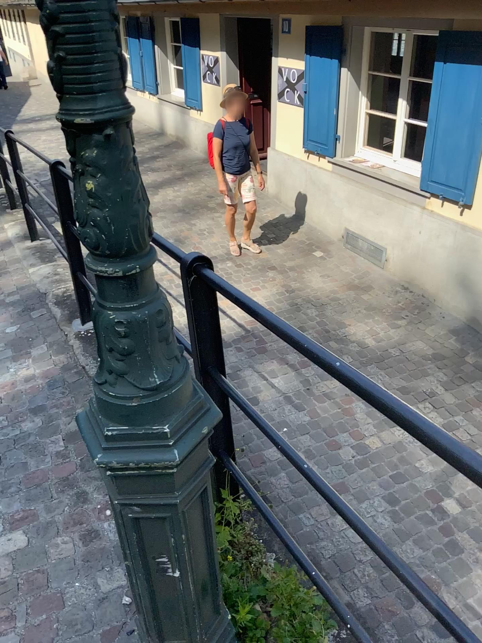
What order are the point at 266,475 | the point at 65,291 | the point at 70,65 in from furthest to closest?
the point at 65,291
the point at 266,475
the point at 70,65

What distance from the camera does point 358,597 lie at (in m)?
2.70

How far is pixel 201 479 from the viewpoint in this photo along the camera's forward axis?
3.53 feet

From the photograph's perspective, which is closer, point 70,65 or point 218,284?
point 70,65

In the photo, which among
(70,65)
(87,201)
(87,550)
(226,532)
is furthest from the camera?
(87,550)

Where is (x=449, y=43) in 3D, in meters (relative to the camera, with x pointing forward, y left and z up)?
(4.22, -1.64, 2.19)

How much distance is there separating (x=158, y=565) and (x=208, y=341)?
601 mm

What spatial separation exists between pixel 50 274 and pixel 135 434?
3527mm

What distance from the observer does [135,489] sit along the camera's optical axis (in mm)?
986

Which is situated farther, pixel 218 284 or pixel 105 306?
pixel 218 284

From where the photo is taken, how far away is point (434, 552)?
2.94 metres

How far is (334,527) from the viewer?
10.0 feet

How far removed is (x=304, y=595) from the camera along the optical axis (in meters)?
1.52

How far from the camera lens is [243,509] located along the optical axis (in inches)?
67.5

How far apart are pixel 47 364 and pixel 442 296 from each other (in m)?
3.46

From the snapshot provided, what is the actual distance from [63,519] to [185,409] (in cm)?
125

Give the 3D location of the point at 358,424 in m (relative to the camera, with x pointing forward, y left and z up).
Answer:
(3.80, -0.83, -0.74)

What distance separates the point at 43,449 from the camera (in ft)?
7.50

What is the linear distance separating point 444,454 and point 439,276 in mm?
4380

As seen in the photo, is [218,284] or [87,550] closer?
[218,284]

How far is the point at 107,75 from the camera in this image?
68 cm

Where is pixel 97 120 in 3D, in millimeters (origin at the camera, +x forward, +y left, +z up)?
(688, 186, 256)

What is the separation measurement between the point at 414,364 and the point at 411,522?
5.14 ft
